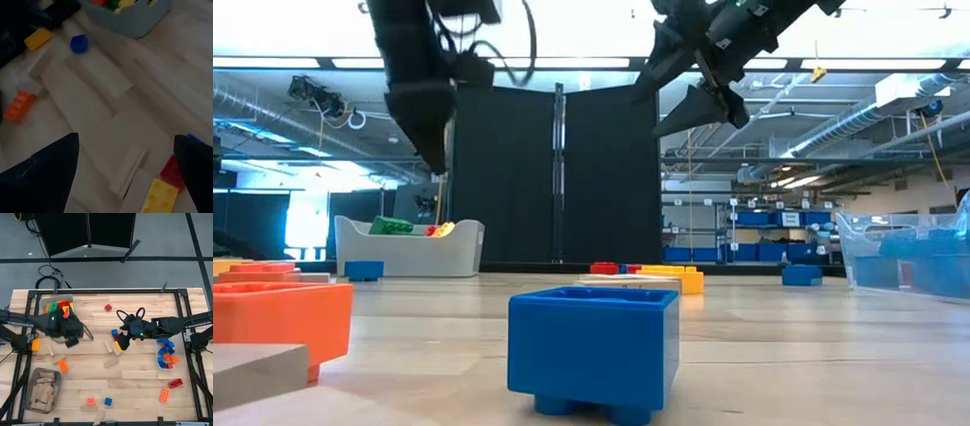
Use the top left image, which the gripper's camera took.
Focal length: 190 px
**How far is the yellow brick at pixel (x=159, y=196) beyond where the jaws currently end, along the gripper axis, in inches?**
3.3 in.

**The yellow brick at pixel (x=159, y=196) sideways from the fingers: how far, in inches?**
1.9 in right.

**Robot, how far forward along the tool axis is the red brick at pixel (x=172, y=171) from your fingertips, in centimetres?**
10.0 cm.

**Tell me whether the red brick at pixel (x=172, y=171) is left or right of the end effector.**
Right.

